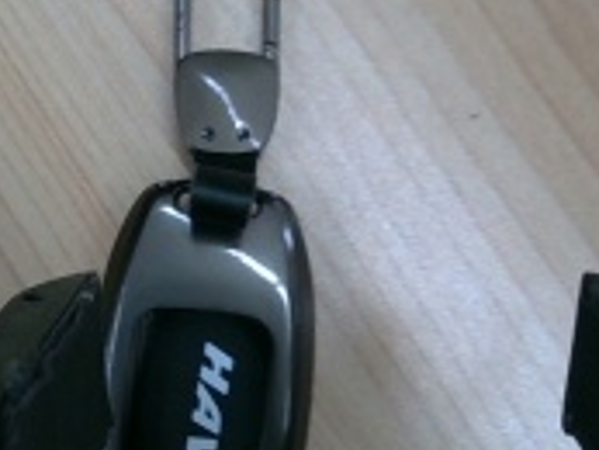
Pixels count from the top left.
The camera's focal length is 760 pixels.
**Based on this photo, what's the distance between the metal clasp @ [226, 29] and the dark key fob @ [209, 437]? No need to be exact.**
The segment joining the metal clasp @ [226, 29] and the dark key fob @ [209, 437] has a length of 84 mm.

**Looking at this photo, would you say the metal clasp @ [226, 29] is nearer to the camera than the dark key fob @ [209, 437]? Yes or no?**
No.

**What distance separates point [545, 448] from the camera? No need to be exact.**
The estimated depth of point [545, 448] from the camera is 155 mm.

